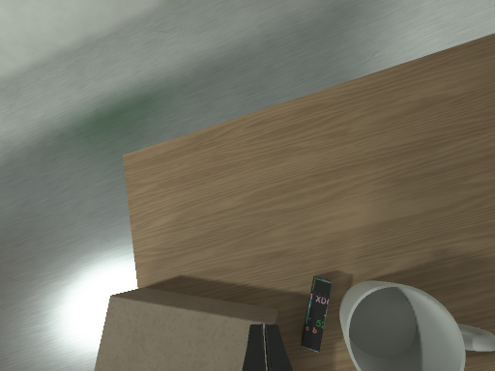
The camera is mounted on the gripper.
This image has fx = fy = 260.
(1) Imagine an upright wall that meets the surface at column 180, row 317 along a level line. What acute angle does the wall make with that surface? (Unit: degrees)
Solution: 90
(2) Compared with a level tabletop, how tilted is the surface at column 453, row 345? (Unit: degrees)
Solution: 87
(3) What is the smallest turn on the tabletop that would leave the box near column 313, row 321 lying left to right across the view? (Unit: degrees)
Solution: 75
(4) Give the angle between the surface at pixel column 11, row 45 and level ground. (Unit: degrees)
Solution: 90
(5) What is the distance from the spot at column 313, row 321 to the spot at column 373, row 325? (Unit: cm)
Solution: 6
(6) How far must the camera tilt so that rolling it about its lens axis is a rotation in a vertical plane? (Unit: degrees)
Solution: 72
